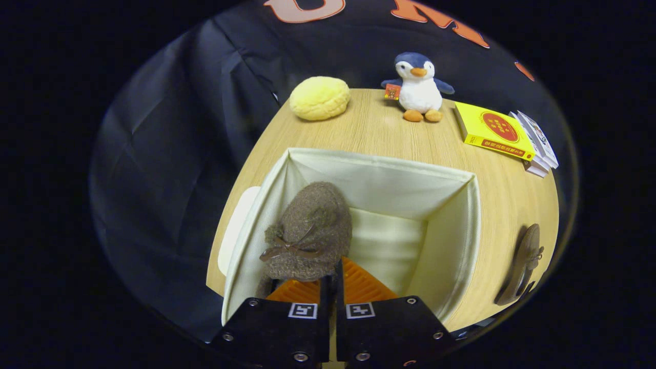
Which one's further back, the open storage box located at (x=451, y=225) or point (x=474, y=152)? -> Farther: point (x=474, y=152)
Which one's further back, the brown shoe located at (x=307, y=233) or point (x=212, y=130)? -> Farther: point (x=212, y=130)
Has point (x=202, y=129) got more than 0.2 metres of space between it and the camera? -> Yes
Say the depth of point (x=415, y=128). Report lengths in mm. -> The camera is 362 millimetres from point (x=415, y=128).
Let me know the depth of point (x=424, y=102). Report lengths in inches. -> Close to 12.3 inches.
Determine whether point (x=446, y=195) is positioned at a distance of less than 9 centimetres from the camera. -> No
